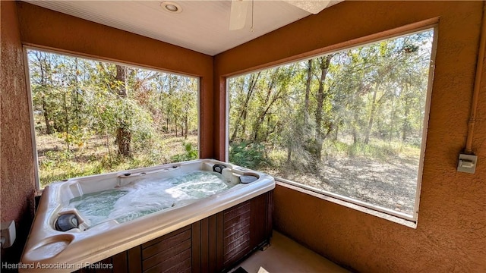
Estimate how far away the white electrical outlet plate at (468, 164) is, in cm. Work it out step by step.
Endpoints: (468, 154), (466, 172)
Actual span ~ 11.7 cm
Span in the image = sqrt((468 - 466)**2 + (172 - 154)**2) = 18 px
Focal length ~ 170 px
Depth = focal length * actual span / span in the image = 170 * 11.7 / 18 = 110.5 cm
